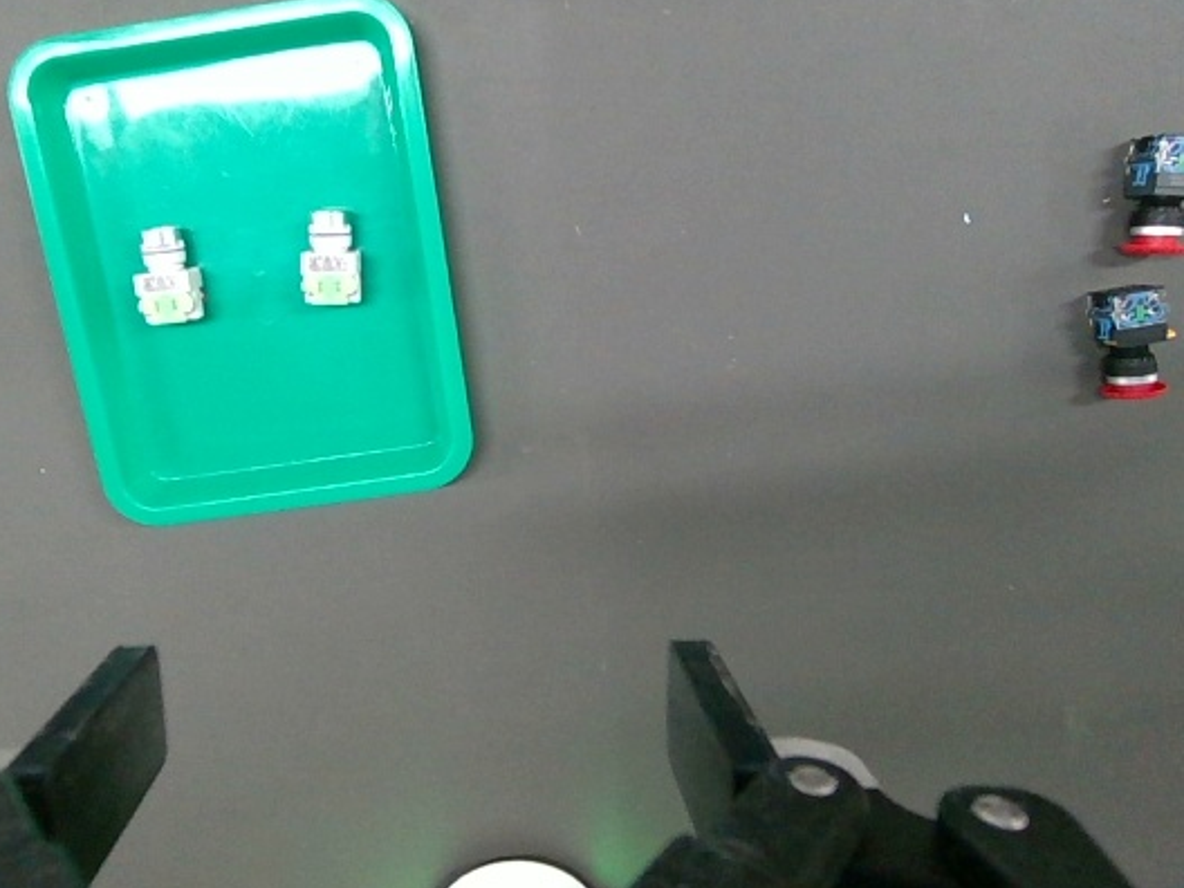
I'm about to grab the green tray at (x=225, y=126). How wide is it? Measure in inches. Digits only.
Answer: 10.4
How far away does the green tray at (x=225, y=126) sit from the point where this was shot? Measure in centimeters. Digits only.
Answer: 58.4
